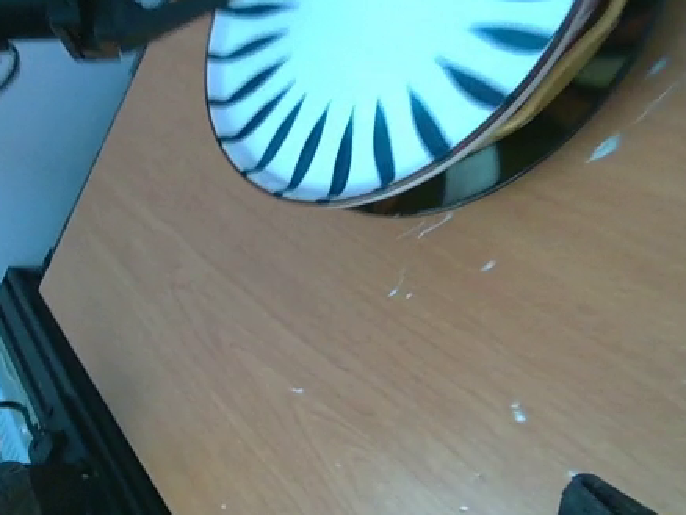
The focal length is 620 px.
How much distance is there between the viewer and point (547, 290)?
0.28 m

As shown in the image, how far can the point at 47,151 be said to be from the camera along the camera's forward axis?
61.5 centimetres

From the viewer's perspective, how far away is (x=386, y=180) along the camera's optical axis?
0.856 ft

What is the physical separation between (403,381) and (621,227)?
0.12 metres

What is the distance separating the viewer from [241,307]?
40.1cm

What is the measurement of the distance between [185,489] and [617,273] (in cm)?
29.8

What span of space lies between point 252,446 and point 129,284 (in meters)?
0.20

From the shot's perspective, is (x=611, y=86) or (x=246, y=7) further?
(x=246, y=7)

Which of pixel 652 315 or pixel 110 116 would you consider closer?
pixel 652 315

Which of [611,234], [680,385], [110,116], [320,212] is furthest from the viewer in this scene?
[110,116]

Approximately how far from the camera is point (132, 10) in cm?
30.1

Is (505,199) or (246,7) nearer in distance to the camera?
(505,199)

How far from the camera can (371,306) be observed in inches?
13.26

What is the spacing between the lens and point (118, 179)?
53.9cm

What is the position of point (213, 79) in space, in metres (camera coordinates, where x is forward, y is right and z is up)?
(0.331, -0.070, 0.097)

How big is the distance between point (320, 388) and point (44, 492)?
8.92 inches

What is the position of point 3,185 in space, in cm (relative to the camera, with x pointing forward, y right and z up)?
(60.2, -34.8, 7.5)

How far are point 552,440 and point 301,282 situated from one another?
17.0 cm

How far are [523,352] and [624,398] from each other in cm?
4.5

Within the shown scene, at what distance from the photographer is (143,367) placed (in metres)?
0.46

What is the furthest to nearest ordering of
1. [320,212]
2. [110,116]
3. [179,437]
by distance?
1. [110,116]
2. [179,437]
3. [320,212]

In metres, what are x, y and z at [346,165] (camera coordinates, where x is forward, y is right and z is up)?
(0.277, 0.001, 0.041)

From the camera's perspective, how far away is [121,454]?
1.479 ft
